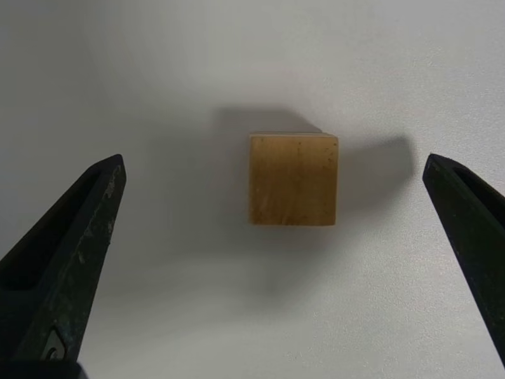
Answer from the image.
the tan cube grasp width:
2.5 centimetres.
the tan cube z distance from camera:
11.8 centimetres.
